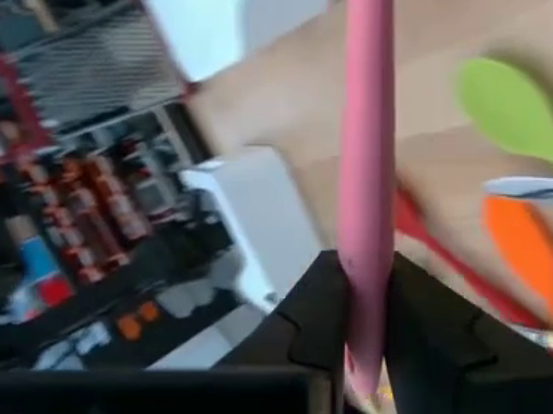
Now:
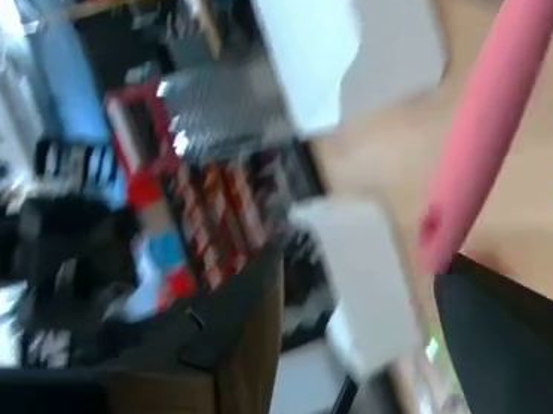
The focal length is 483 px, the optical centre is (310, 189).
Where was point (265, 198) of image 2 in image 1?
[136, 183]
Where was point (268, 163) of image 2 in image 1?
[133, 148]
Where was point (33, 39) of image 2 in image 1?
out of view
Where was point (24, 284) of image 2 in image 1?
out of view
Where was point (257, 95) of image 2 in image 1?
[121, 64]
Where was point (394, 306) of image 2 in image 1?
[304, 248]
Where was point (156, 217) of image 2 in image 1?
[14, 225]
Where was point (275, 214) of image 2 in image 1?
[150, 200]
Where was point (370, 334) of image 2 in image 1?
[286, 279]
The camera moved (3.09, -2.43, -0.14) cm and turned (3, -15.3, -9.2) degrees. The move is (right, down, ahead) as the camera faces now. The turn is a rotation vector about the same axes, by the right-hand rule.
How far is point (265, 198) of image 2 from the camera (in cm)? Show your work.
Match in image 1: (136, 183)
Lens distortion: small
Without the rotation = (136, 183) rotated by (-3, 15.3, 9.2) degrees = (272, 192)
Shift in x = 272 - 265 = 7 px, too small to triangulate
Estimated depth ≈ 237.1 cm
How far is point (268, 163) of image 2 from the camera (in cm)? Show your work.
Match in image 1: (133, 148)
Lens distortion: small
Without the rotation = (133, 148) rotated by (-3, 15.3, 9.2) degrees = (275, 159)
Shift in x = 275 - 268 = 7 px, too small to triangulate
Estimated depth ≈ 237.7 cm
